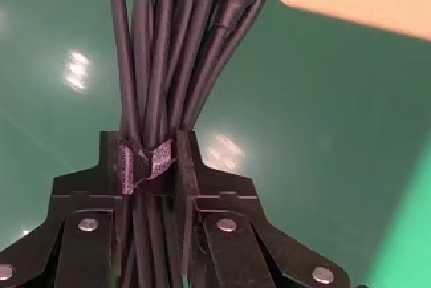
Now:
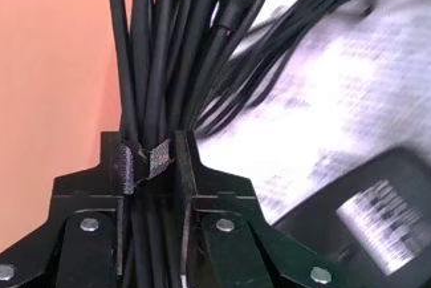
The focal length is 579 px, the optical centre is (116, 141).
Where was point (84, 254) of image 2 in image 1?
on the gripper
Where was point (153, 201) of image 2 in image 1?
moved
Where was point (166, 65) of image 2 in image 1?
moved
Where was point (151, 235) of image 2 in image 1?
moved
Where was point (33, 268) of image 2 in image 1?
on the gripper
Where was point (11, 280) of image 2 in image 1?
on the gripper
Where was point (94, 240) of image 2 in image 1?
on the gripper
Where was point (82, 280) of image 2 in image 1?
on the gripper
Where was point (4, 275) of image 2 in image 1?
on the gripper
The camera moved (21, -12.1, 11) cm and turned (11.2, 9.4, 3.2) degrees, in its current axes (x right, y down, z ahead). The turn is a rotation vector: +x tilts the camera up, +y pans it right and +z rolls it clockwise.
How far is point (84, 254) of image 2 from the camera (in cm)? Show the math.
Match in image 1: it moves with the camera, so can't triangulate
Depth by eye ≈ 11.3 cm
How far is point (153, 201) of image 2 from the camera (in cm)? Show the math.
Match in image 1: it moved, so can't triangulate
Depth by eye ≈ 15.7 cm
